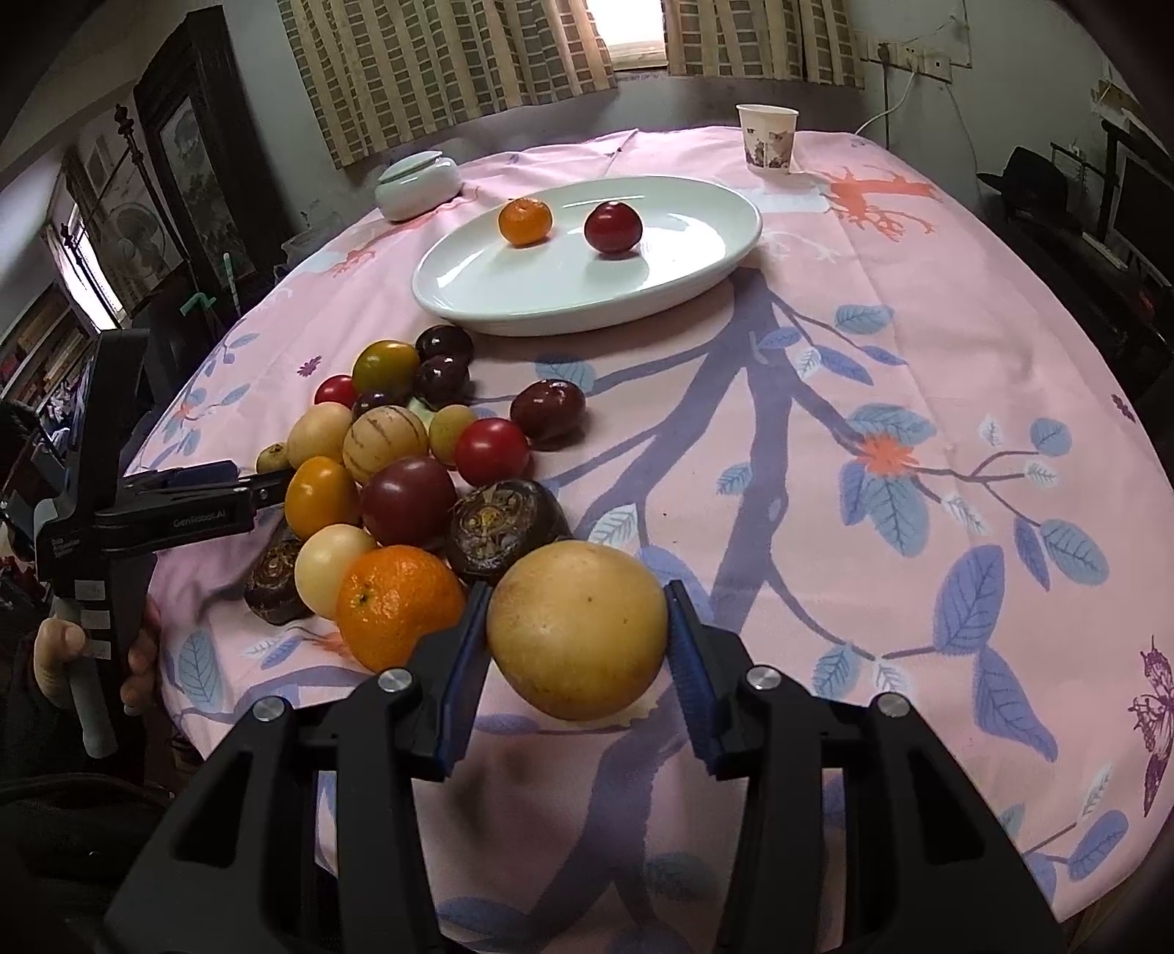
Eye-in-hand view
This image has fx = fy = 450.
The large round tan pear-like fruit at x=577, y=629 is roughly 43 millimeters across.
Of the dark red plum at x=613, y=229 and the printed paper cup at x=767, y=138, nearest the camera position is the dark red plum.
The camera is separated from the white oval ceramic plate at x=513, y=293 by 295 millimeters.
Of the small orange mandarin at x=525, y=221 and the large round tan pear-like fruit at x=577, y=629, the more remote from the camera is the small orange mandarin.
